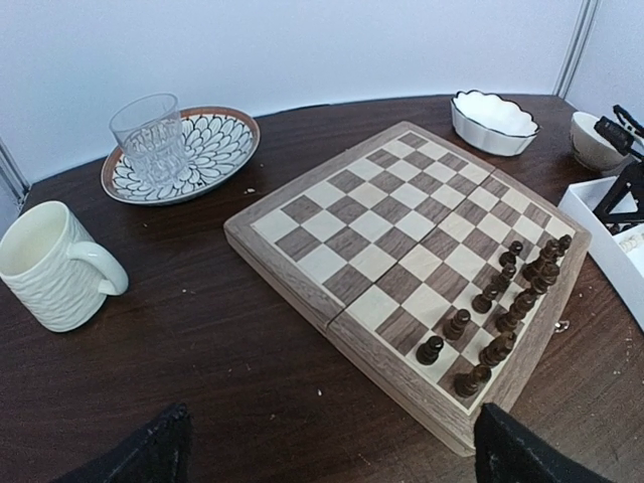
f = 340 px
Input: am i right that pixel (298, 77) is further from camera than pixel (209, 260)
Output: Yes.
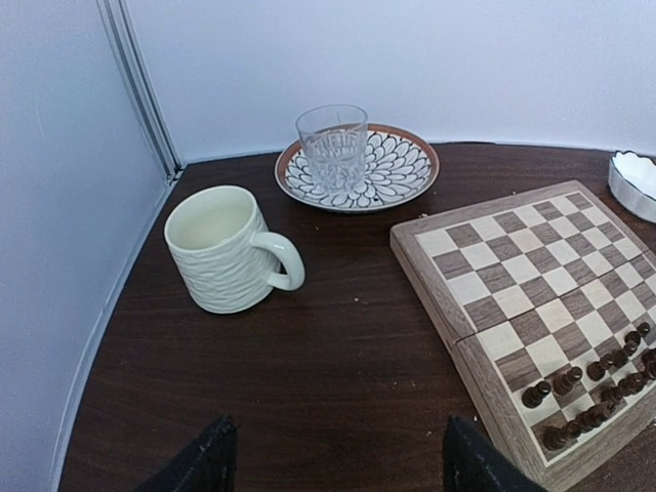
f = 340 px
Input: am i right that pixel (363, 178) is further from camera than pixel (552, 264)
Output: Yes.
